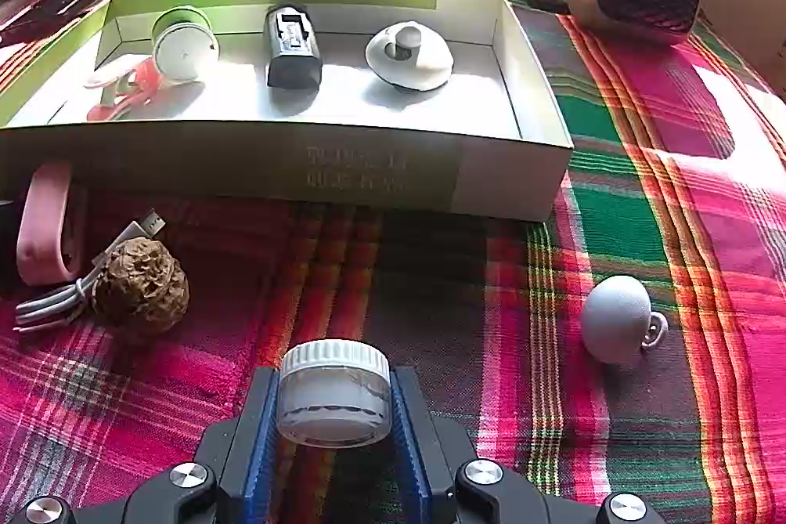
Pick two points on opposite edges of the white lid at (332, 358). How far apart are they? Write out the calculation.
True span ~ 2.5 cm
Opposite edges: (283, 358), (387, 360)
Span in the image = sqrt((387 - 283)**2 + (360 - 358)**2) = 104 px
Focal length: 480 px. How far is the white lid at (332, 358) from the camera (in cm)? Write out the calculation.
Distance = focal length * true span / span in the image = 480 * 2.5 / 104 = 11.5 cm
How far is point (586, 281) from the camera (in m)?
0.15
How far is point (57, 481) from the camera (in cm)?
11.1
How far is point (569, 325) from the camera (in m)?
0.14
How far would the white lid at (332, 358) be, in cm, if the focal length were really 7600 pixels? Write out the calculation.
Distance = focal length * true span / span in the image = 7600 * 2.5 / 104 = 182.7 cm
